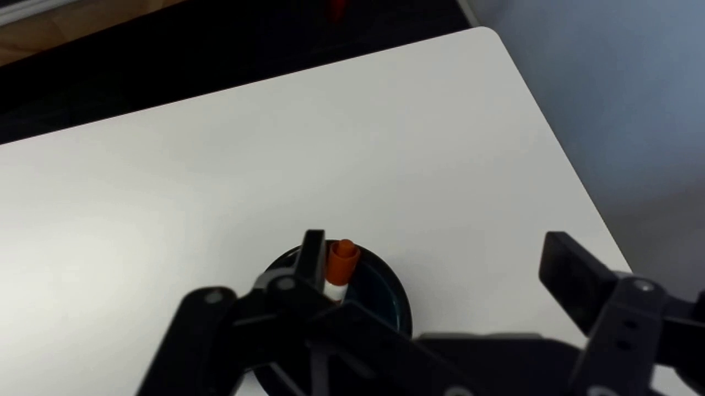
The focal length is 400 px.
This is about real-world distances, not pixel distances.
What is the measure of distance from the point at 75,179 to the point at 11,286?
0.091 m

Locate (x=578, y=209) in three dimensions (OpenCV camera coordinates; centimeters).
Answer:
(22.9, 1.0, 41.3)

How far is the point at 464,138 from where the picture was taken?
1.353ft

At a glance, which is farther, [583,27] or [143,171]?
[583,27]

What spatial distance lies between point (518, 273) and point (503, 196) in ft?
0.248

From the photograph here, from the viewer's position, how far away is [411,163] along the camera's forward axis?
393 millimetres

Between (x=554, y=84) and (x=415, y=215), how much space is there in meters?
1.058

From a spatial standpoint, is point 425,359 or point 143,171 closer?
point 425,359

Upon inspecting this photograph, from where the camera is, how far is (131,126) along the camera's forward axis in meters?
0.350

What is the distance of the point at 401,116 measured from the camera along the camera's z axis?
15.98 inches

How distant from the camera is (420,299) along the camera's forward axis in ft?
1.166

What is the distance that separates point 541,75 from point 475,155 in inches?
39.94

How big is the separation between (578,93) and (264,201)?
1.110m

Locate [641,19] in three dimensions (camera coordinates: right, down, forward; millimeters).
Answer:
(663, -417, 935)

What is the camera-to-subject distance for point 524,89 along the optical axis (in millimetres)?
445

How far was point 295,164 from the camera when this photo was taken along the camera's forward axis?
36.9cm

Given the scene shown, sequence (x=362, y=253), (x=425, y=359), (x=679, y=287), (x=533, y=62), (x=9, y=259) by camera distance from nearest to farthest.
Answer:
(x=425, y=359) < (x=362, y=253) < (x=9, y=259) < (x=679, y=287) < (x=533, y=62)

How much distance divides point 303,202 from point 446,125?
0.555 feet

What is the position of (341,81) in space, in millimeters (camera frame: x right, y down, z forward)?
(-13, -118, 404)

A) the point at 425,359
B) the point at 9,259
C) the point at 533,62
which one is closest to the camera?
the point at 425,359

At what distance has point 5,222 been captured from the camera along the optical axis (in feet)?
1.017

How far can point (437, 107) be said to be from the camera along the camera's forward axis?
417 mm

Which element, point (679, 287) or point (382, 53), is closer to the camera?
point (382, 53)
